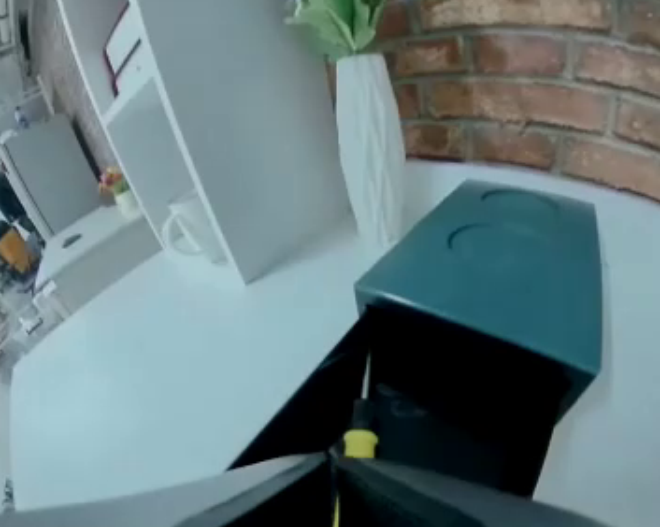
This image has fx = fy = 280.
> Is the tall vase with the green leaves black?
White
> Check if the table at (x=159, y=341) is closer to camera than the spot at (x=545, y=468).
no
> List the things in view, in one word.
Vase, screwdriver, drawer, mug, shelf, plant, bricks
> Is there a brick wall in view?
Yes, there is a brick wall behind the white surface.
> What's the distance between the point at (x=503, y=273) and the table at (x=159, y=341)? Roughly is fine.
34 cm
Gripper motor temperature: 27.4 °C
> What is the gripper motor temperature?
It is 27.4 °C.
